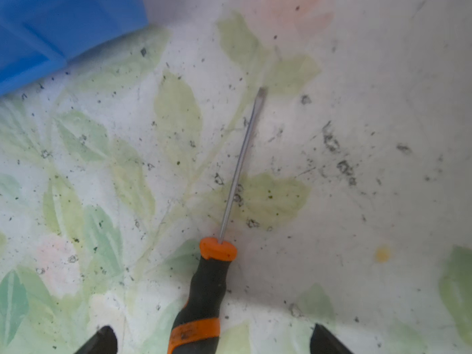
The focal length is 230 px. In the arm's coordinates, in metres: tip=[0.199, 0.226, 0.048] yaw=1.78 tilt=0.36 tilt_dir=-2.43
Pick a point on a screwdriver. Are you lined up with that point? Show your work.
Screwdriver: at (194, 335)
Spot straight below the gripper: (216, 308)
Offset right in the picture ≈ -0.010 m
Offset up in the picture ≈ -0.009 m
Picture right, in the arm's axes = (cos(yaw), sin(yaw)) = (cos(1.78), sin(1.78)) = (-0.208, 0.978)
Picture up, in the arm's axes = (-sin(yaw), cos(yaw)) = (-0.978, -0.208)
Move = offset right × picture right + offset up × picture up = -0.010 × (-0.208, 0.978) + (-0.009) × (-0.978, -0.208) = (0.011, -0.008) m
Goal = tip + move = (0.199, 0.226) + (0.011, -0.008) = (0.210, 0.218) m
Length of the move = √(0.011² + (-0.008)²) = 0.014 m
Lined up (within 0.02 m)? 0.014 < 0.02, so yes
